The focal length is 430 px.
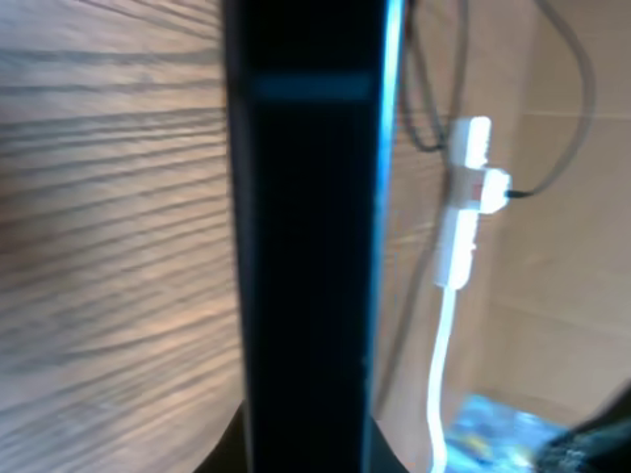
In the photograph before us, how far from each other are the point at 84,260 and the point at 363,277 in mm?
139

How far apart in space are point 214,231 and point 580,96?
2.615 feet

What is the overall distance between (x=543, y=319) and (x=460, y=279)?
0.433m

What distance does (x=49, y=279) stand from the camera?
0.484ft

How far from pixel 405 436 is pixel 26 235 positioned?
529 millimetres

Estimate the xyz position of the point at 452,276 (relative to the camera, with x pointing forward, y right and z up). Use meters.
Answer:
(0.522, 0.167, -0.049)

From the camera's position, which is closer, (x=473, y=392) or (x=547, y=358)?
(x=547, y=358)

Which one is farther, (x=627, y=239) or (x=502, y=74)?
(x=627, y=239)

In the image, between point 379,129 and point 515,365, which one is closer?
point 379,129

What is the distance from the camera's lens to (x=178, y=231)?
191 mm

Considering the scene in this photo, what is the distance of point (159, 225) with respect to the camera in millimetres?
182

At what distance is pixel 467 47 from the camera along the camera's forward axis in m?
0.473

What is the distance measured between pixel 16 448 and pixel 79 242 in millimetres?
76

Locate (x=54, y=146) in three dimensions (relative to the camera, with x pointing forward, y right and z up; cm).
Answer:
(14.2, -8.8, 3.0)

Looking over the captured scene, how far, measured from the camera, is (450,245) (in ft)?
1.676

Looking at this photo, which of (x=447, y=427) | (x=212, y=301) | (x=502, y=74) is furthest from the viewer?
(x=447, y=427)

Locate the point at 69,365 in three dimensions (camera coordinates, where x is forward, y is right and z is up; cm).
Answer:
(15.9, -9.3, -4.9)

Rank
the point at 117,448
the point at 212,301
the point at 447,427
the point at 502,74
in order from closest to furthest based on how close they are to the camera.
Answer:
the point at 117,448, the point at 212,301, the point at 502,74, the point at 447,427

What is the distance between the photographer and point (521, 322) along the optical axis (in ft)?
2.866

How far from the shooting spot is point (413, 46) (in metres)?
0.358

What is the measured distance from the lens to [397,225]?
0.401 metres

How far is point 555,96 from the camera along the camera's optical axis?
780 millimetres

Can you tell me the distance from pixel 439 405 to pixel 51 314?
0.638 metres
